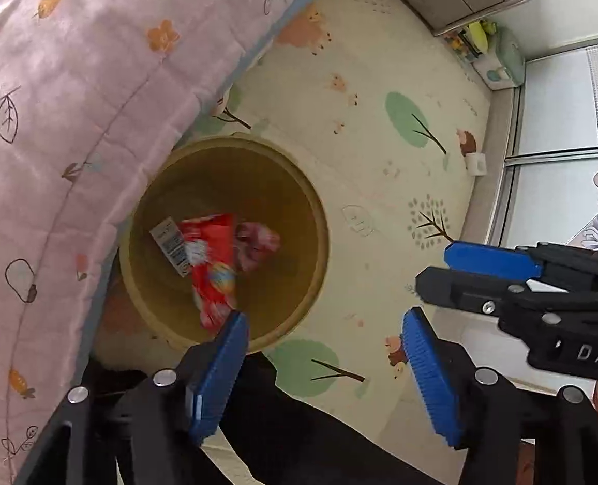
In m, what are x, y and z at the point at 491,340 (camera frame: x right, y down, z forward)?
(0.595, 0.314, 0.832)

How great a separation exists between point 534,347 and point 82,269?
0.199 meters

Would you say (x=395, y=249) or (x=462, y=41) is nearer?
(x=395, y=249)

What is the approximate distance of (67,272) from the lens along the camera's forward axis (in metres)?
0.126

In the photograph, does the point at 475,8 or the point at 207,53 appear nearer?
the point at 207,53

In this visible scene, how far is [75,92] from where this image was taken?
101 millimetres

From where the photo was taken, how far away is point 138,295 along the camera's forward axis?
336 millimetres

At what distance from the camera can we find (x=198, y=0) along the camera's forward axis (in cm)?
12.3

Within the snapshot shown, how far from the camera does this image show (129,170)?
0.141m

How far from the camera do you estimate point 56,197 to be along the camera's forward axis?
0.109 m

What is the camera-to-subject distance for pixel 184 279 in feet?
1.930

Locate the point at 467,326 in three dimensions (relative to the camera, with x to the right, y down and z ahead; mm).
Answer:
(544, 277, 906)

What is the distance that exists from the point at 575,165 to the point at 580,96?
32.6cm

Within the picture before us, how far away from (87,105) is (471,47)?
1.349 m

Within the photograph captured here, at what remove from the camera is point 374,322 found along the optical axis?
846 mm

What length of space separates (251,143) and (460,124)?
94.2 cm

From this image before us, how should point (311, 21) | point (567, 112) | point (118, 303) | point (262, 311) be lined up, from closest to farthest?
point (262, 311) < point (118, 303) < point (311, 21) < point (567, 112)

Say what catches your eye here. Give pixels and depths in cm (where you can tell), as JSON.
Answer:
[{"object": "flat red candy wrapper", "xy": [211, 268]}, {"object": "crumpled red wrapper", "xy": [255, 243]}, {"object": "yellow bin", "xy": [309, 263], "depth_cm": 47.1}, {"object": "pink quilt", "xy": [40, 124]}]
